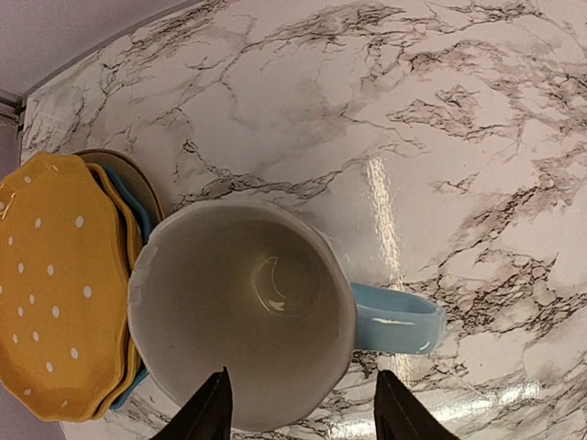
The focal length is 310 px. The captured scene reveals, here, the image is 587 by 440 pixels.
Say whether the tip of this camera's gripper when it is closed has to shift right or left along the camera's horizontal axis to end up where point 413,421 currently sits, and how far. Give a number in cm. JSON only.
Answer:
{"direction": "right", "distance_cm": 2.7}

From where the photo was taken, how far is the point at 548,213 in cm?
17.6

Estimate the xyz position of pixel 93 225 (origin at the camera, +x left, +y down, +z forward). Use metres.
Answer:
(0.131, -0.001, 0.167)

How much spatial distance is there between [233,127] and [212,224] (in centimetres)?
12.4

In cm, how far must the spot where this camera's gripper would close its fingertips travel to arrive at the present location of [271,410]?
1.9

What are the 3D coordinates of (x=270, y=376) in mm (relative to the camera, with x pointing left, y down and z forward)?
(13, 66, 126)

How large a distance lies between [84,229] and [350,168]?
181 millimetres

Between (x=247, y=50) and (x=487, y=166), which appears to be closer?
(x=487, y=166)

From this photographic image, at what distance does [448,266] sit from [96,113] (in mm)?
329

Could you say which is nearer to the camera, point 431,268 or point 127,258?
point 127,258

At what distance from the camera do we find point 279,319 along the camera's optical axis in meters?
0.191

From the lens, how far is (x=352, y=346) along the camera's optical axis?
89mm

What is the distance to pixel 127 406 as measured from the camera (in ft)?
0.745

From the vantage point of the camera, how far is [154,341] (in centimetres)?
10.6

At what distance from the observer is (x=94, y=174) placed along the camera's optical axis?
0.178 meters

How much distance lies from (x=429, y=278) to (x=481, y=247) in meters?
0.042

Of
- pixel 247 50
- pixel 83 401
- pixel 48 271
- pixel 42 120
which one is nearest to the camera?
pixel 83 401

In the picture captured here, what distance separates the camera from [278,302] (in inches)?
7.69

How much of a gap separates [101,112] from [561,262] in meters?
0.414

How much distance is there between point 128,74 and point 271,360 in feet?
0.894

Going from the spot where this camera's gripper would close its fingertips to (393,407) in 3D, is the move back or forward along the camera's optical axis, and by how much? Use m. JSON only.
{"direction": "back", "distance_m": 0.022}

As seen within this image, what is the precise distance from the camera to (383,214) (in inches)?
7.75

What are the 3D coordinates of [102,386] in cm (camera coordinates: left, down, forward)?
(11.9, 9.7, 14.5)

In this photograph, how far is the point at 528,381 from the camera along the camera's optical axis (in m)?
0.172

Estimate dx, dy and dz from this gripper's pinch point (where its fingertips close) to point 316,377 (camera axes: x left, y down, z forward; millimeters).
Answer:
(-6, 3, 13)

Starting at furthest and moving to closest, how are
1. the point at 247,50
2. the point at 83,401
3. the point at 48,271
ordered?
the point at 247,50
the point at 48,271
the point at 83,401

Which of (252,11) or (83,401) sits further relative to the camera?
(252,11)
